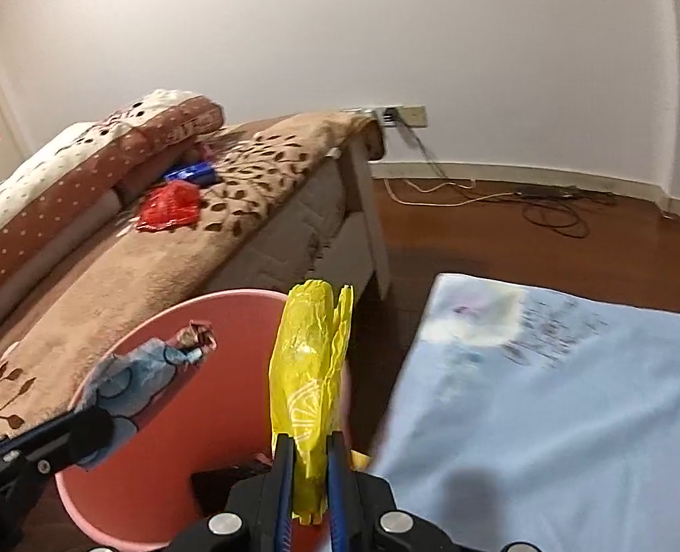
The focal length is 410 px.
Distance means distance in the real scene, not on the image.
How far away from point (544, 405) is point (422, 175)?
1.535m

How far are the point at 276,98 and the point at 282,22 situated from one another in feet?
1.198

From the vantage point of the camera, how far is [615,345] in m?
0.241

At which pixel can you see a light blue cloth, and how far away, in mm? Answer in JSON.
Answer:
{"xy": [547, 425], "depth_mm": 214}

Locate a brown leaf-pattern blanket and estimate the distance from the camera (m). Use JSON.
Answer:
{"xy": [182, 266], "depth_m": 0.464}

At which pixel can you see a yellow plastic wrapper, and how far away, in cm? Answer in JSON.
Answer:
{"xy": [308, 372], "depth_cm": 13.3}

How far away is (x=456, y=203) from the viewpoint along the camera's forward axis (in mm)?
1474

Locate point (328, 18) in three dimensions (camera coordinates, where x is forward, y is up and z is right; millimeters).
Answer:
(1404, 1042, -28)

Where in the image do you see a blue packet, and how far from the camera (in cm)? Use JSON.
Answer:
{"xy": [192, 173], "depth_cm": 60.2}

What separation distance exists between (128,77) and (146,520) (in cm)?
230.1

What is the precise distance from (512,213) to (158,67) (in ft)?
5.867

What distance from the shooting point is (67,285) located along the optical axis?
1.507 feet

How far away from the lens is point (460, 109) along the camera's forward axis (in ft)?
4.780

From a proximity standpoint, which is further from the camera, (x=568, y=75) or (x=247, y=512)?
(x=568, y=75)

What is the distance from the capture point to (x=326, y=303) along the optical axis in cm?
15.7

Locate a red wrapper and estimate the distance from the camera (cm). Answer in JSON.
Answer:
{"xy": [169, 206], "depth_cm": 52.6}

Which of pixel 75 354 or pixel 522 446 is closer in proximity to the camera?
pixel 522 446

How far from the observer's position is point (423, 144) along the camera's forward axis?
1.609 metres

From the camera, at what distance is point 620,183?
1306 mm

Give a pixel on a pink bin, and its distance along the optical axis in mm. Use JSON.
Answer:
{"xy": [182, 425], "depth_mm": 357}

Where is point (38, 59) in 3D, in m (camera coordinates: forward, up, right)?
(1.916, 1.599, -1.957)

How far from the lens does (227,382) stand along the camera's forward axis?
364 millimetres

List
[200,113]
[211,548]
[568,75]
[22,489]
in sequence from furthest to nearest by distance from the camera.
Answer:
[568,75], [200,113], [22,489], [211,548]
